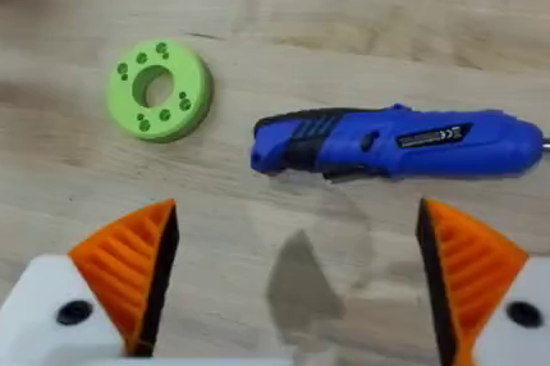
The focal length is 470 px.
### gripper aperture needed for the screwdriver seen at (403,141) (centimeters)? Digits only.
4.5

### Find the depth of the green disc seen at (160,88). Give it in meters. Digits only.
0.409

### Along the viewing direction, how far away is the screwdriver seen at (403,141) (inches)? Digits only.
12.6

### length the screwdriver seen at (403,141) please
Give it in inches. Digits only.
7.9

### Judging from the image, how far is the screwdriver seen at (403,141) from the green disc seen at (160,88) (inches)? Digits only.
8.5

